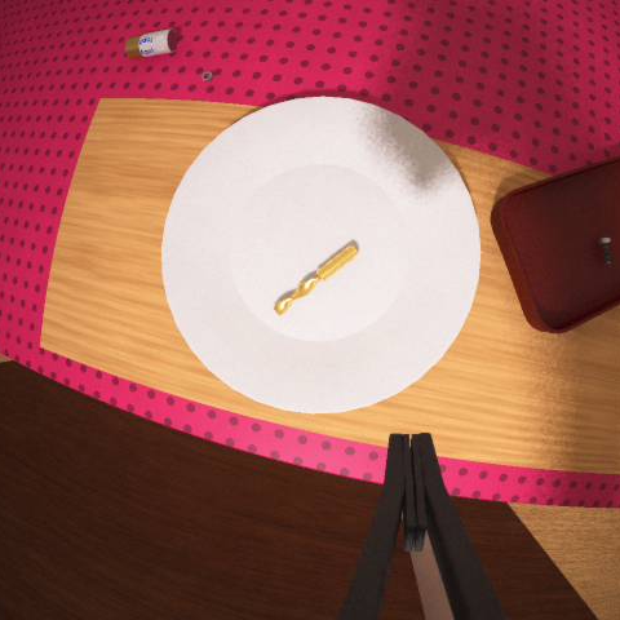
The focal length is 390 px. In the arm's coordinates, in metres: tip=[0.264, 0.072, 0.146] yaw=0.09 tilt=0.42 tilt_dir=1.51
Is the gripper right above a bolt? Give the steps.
Bolt: pixel (605, 248)
Going straight down, the gripper lands at: (377, 368)
Offset right in the image ≈ 0.211 m
Offset up in the image ≈ 0.100 m
Image right, in the arm's axes = (cos(yaw), sin(yaw)) = (cos(0.09), sin(0.09)) = (0.996, 0.090)
Image up, in the arm's axes = (-sin(yaw), cos(yaw)) = (-0.090, 0.996)
Move = offset right * image right + offset up * image up = 0.211 * (0.996, 0.090) + 0.100 * (-0.090, 0.996) = (0.201, 0.119) m
Target = tip + move = (0.264, 0.072) + (0.201, 0.119) = (0.465, 0.191) m
Distance to move = sqrt(0.201^2 + 0.119^2) = 0.234 m
Lined up (within 0.02 m)? 0.234 >= 0.02, so no
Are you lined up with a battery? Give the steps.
Battery: pixel (151, 44)
Going straight down, the gripper lands at: (377, 368)
Offset right in the image ≈ -0.217 m
Offset up in the image ≈ 0.307 m
Image right, in the arm's axes = (cos(yaw), sin(yaw)) = (cos(0.09), sin(0.09)) = (0.996, 0.090)
Image up, in the arm's axes = (-sin(yaw), cos(yaw)) = (-0.090, 0.996)
Move = offset right * image right + offset up * image up = -0.217 * (0.996, 0.090) + 0.307 * (-0.090, 0.996) = (-0.244, 0.286) m
Target = tip + move = (0.264, 0.072) + (-0.244, 0.286) = (0.020, 0.358) m
Distance to move = sqrt((-0.244)^2 + 0.286^2) = 0.376 m
Lined up (within 0.02 m)? 0.376 >= 0.02, so no
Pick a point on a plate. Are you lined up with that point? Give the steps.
Plate: pixel (295, 225)
Going straight down, the gripper lands at: (377, 368)
Offset right in the image ≈ -0.065 m
Offset up in the image ≈ 0.113 m
Image right, in the arm's axes = (cos(yaw), sin(yaw)) = (cos(0.09), sin(0.09)) = (0.996, 0.090)
Image up, in the arm's axes = (-sin(yaw), cos(yaw)) = (-0.090, 0.996)
Move = offset right * image right + offset up * image up = -0.065 * (0.996, 0.090) + 0.113 * (-0.090, 0.996) = (-0.075, 0.107) m
Target = tip + move = (0.264, 0.072) + (-0.075, 0.107) = (0.189, 0.179) m
Distance to move = sqrt((-0.075)^2 + 0.107^2) = 0.131 m
Lined up (within 0.02 m)? 0.131 >= 0.02, so no
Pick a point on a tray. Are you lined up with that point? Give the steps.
Tray: pixel (574, 230)
Going straight down, the gripper lands at: (377, 368)
Offset right in the image ≈ 0.181 m
Offset up in the image ≈ 0.116 m
Image right, in the arm's axes = (cos(yaw), sin(yaw)) = (cos(0.09), sin(0.09)) = (0.996, 0.090)
Image up, in the arm's axes = (-sin(yaw), cos(yaw)) = (-0.090, 0.996)
Move = offset right * image right + offset up * image up = 0.181 * (0.996, 0.090) + 0.116 * (-0.090, 0.996) = (0.170, 0.132) m
Target = tip + move = (0.264, 0.072) + (0.170, 0.132) = (0.434, 0.204) m
Distance to move = sqrt(0.170^2 + 0.132^2) = 0.215 m
Lined up (within 0.02 m)? 0.215 >= 0.02, so no
